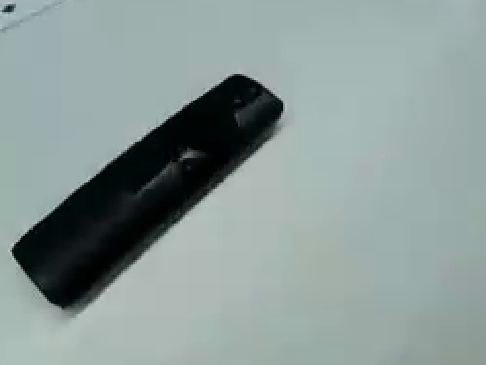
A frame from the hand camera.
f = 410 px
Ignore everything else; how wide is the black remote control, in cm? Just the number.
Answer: 4.0
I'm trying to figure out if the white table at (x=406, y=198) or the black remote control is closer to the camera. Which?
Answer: black remote control
